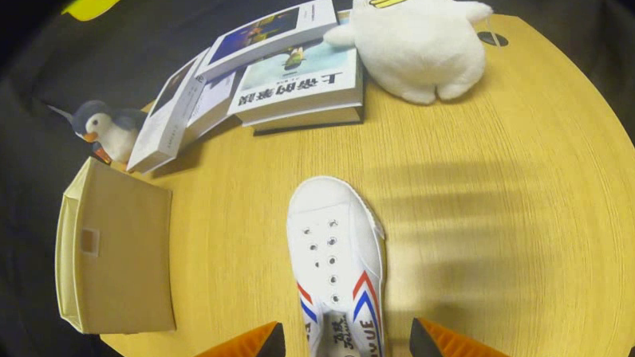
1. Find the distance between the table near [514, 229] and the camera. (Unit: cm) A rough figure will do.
Depth: 20 cm.
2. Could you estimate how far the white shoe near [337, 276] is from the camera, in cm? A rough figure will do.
Maybe 20 cm.
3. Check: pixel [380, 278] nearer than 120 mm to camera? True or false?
false
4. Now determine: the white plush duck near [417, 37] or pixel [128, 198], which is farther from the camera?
I'd go with pixel [128, 198].
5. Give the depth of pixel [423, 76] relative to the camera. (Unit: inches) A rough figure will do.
That's 10 in.
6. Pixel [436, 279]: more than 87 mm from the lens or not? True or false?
true
